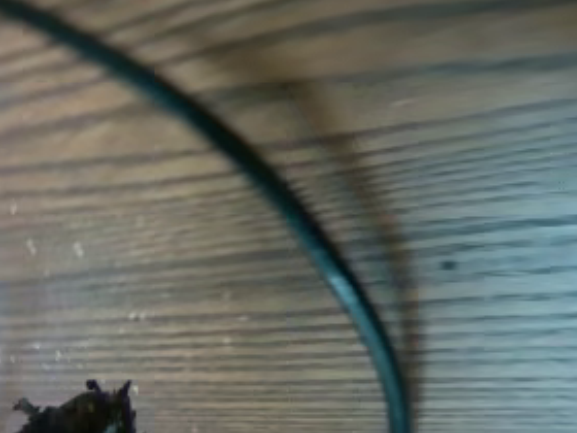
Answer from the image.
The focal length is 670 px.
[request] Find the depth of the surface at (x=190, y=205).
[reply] Roughly 0.140 m
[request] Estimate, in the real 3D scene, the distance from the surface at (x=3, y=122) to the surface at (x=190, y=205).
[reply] Roughly 0.042 m
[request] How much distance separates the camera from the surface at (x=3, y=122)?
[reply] Roughly 0.148 m
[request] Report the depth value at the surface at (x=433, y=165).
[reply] Roughly 0.114 m
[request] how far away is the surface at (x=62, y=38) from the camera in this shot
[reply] Roughly 0.130 m
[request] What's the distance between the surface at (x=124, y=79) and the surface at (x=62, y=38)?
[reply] Roughly 0.013 m
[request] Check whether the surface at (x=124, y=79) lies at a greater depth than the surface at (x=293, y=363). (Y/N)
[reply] N
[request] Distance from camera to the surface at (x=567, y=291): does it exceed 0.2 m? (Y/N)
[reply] N
